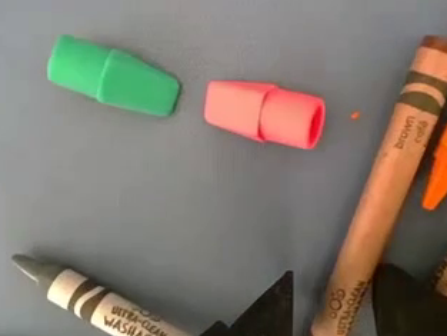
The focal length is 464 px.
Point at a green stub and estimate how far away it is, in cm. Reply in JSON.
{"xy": [112, 77], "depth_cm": 9.1}
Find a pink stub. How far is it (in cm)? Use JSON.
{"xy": [266, 112], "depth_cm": 9.1}
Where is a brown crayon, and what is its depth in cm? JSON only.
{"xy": [373, 214], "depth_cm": 9.5}
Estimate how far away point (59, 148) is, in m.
0.10
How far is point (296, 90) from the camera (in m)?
0.10
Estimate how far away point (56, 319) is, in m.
0.12
